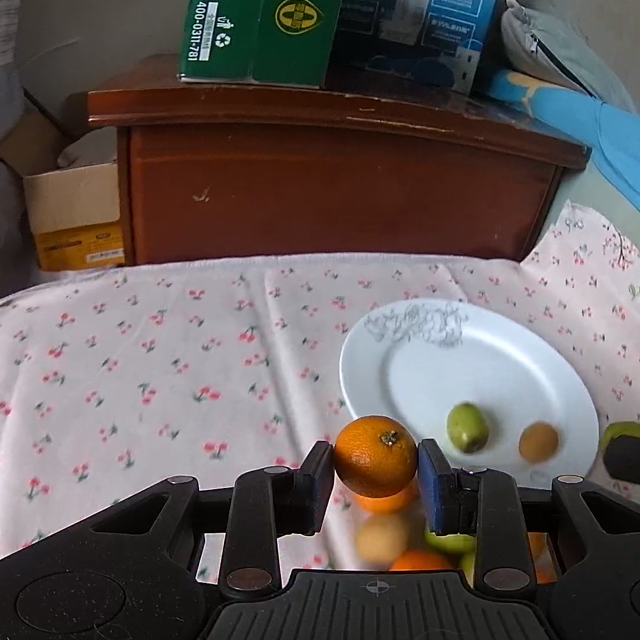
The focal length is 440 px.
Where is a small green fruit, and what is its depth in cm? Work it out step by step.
Pixel: (467, 434)
Opposite edges: (458, 404), (476, 451)
Apparent size = √((476 − 458)² + (451 − 404)²) = 50 px
Physical size ≈ 3.2 cm
Depth = focal length × physical size ÷ apparent size = 440 × 3.2 ÷ 50 = 28.2 cm
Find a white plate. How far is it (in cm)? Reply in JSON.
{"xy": [496, 350], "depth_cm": 37.1}
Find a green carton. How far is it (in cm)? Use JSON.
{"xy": [260, 8], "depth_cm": 23.8}
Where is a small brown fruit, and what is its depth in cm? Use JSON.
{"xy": [539, 441], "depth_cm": 27.1}
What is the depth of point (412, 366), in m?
0.331
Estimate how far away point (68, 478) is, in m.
0.198
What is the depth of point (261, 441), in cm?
25.7
